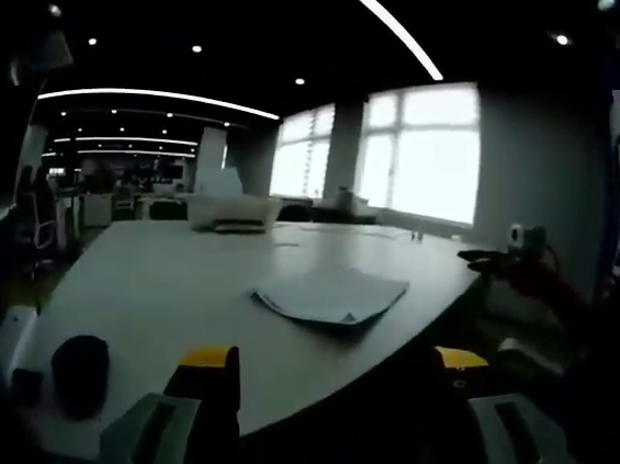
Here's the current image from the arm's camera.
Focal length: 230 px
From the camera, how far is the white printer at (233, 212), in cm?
98.3 centimeters or so.
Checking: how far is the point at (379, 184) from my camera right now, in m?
The depth is 3.008 meters.
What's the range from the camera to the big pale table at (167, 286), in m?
The depth is 0.345 meters.
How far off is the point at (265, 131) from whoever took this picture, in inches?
213.3 inches or so.
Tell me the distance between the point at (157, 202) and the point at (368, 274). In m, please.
That's roughly 3.360 meters.
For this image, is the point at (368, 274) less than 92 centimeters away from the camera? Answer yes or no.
Yes
